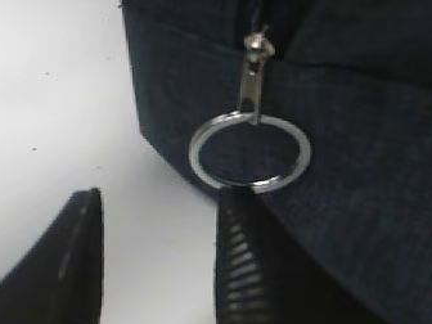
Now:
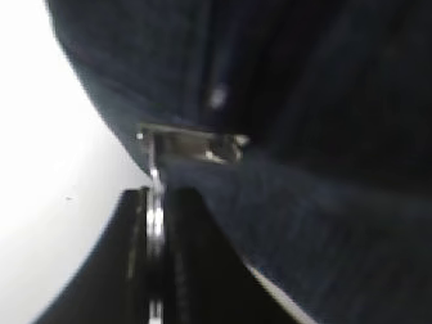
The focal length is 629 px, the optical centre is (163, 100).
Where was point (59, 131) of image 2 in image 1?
[94, 126]
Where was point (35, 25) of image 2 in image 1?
[74, 47]
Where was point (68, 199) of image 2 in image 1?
[101, 176]
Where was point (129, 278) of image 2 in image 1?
on the gripper
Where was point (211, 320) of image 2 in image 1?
on the gripper
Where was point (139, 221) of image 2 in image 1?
on the gripper
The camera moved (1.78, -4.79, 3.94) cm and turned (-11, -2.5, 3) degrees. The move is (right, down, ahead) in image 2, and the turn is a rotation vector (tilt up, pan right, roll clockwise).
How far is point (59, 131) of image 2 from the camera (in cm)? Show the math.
Same point in image 1: (94, 126)
Lens distortion: small
Corrected for the turn = (94, 126) rotated by (11, 2.5, -3) degrees = (119, 8)
Shift in y = 8 − 131 = -123 px
Pixels from centre = 8 − 100 = -92 px
Depth = (focal length × move down − pixels from centre × move ahead) ÷ shift = (629 × (-4.79) − (-92) × 3.94) ÷ (-123) = (-3012.91 − (-362.48)) ÷ (-123) = -2650.43 ÷ (-123) = 21.5 cm
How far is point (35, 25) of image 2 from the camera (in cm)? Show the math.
Same point in image 1: (74, 47)
Lens distortion: small
Corrected for the turn = (74, 47) rotated by (11, 2.5, -3) degrees = (93, -73)
Shift in y = -73 − 25 = -98 px
Pixels from centre = -73 − 100 = -173 px
Depth = (focal length × move down − pixels from centre × move ahead) ÷ shift = (629 × (-4.79) − (-173) × 3.94) ÷ (-98) = (-3012.91 − (-681.62)) ÷ (-98) = -2331.29 ÷ (-98) = 23.8 cm
